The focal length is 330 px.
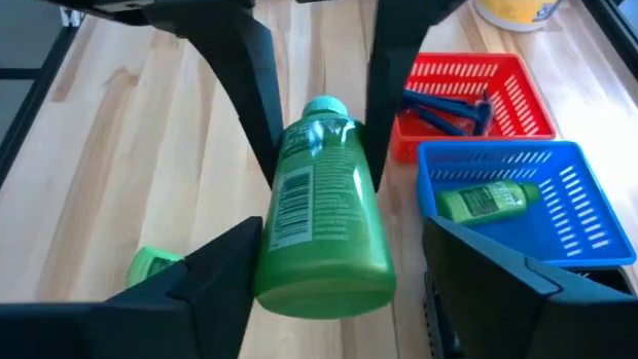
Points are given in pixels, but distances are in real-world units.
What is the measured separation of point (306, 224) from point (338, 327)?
0.697 ft

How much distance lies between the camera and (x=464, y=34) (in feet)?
1.516

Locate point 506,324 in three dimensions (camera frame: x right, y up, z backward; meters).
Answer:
(0.039, -0.030, -0.068)

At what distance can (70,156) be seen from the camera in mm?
338

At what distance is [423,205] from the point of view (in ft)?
0.994

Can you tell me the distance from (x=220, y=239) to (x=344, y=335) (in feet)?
0.715

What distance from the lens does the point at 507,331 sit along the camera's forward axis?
0.224ft

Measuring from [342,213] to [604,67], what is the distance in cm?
53.4

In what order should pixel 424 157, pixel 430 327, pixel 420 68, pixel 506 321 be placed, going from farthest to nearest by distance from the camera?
pixel 420 68
pixel 424 157
pixel 430 327
pixel 506 321

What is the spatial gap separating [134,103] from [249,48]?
1.050 ft

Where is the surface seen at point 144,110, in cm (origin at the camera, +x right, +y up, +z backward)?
(-19.3, 7.6, -37.0)

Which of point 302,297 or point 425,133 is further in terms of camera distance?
point 425,133

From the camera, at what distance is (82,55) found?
1.339 feet

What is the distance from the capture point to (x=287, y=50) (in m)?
0.428

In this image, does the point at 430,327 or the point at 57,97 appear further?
the point at 57,97

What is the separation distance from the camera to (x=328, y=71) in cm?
41.4

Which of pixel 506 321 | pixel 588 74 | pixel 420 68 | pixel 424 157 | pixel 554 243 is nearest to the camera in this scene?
pixel 506 321

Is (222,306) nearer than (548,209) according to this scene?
Yes

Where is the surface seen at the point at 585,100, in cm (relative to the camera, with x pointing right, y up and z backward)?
(32.9, 9.8, -41.0)

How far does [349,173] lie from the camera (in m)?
0.107

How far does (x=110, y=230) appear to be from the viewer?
0.302 m

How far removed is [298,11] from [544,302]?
0.488 m

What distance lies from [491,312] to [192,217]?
28.5 cm
